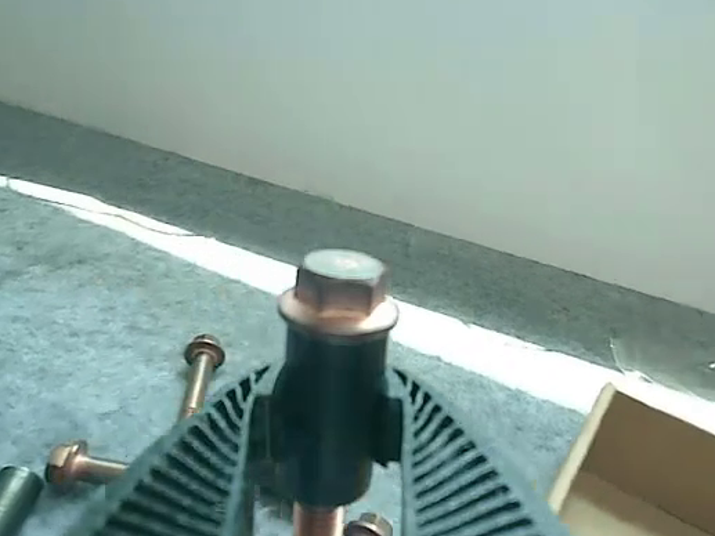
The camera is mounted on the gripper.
(1) Who is nearer to the camera, point <96, 178> or point <371, 305>?
Solution: point <371, 305>
